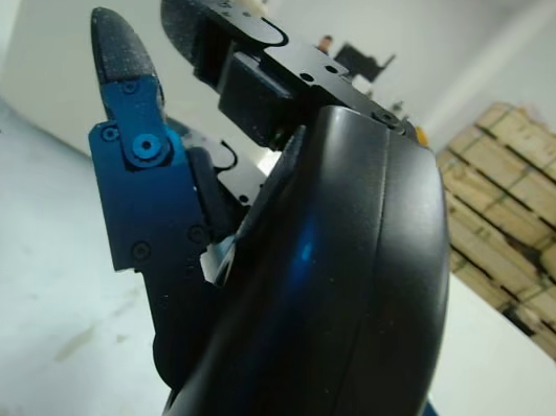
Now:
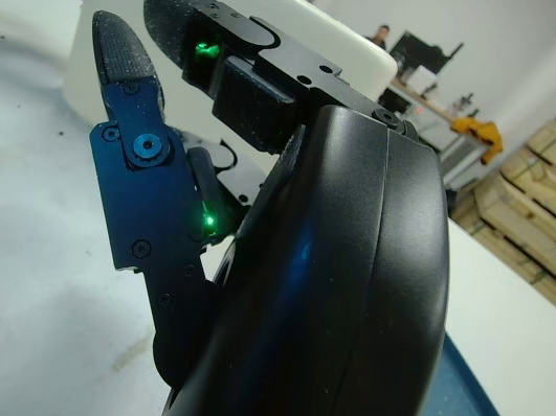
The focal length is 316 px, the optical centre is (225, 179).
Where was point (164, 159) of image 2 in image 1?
on the gripper
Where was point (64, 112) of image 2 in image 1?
[2, 109]
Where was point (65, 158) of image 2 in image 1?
[3, 157]
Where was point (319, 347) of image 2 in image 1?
on the gripper
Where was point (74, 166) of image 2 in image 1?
[14, 165]
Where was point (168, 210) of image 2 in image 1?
on the gripper
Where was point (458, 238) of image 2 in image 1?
hidden
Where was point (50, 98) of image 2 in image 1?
out of view
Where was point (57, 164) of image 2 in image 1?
out of view
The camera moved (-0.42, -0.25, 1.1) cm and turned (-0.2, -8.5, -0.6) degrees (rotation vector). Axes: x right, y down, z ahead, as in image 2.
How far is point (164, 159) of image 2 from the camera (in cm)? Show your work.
Match in image 1: it moves with the camera, so can't triangulate
Estimated depth ≈ 7.6 cm
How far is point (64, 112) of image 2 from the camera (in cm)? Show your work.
Match in image 1: (2, 109)
Lens distortion: small
Without the rotation = (2, 109) rotated by (0.2, 8.5, 0.6) degrees = (67, 112)
Disparity in x = 67 − 64 = 3 px, too small to triangulate
Estimated depth ≈ 26.9 cm
